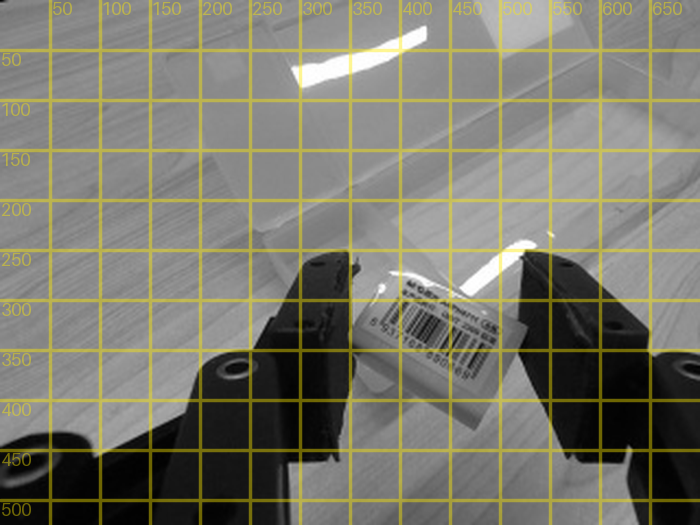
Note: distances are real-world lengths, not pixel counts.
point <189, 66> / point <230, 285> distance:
3.2 inches.
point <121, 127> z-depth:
10.4 inches.
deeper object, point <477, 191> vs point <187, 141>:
Point <187, 141>.
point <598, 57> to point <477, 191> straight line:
4.5 inches.
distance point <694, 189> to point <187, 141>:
9.9 inches.
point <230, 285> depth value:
7.7 inches.
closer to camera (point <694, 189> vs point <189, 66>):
Point <189, 66>.
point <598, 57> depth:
9.8 inches.
